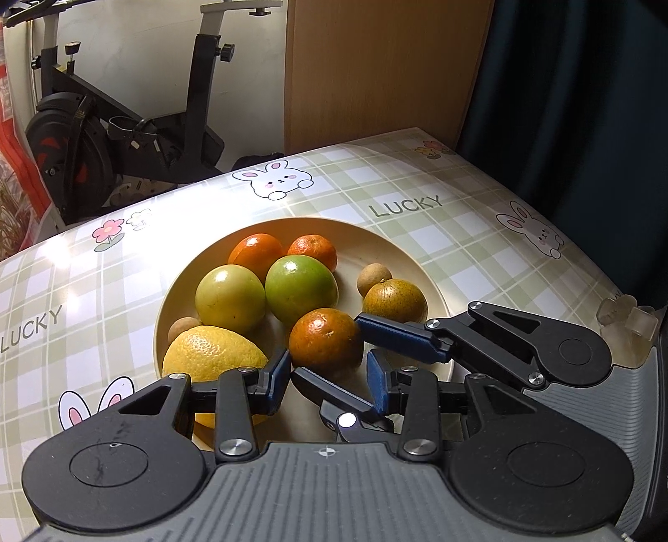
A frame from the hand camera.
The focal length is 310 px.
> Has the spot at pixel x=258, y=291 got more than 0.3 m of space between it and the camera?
no
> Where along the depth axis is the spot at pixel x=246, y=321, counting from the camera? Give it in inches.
Approximately 7.0 in.
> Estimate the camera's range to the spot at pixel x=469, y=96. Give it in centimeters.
Roughly 42.0 cm from the viewpoint.
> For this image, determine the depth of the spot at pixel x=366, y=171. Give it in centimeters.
Roughly 35.4 cm.
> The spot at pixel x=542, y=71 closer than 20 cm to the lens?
no
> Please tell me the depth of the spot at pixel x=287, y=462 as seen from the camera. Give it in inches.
Its depth is about 2.2 in.
